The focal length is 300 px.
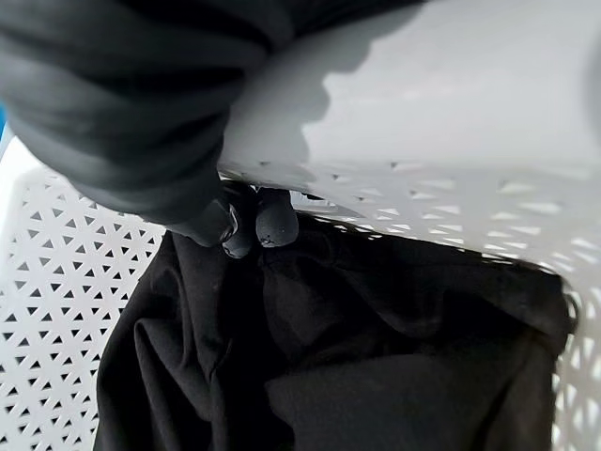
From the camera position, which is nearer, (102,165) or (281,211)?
(102,165)

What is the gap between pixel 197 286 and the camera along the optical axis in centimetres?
12.0

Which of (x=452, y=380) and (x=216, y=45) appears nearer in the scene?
(x=216, y=45)

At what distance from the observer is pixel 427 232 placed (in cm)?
9.6

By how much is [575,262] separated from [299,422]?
0.322 feet

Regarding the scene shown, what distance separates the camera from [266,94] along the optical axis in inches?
2.57

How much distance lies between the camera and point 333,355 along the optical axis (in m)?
0.122

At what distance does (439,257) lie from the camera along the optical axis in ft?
0.387

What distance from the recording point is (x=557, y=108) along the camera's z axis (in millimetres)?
41

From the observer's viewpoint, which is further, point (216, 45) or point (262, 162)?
point (262, 162)

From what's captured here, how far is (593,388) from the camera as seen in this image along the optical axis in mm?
87

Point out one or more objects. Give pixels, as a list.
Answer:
- black cloth (357, 357)

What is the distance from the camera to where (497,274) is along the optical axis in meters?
0.107

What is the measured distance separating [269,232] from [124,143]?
0.177 feet

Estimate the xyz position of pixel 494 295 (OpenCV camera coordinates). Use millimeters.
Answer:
(75, 20, 108)

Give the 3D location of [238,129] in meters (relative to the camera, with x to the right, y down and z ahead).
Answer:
(-0.012, -0.028, 0.075)

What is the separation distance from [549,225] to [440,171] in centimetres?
3.0
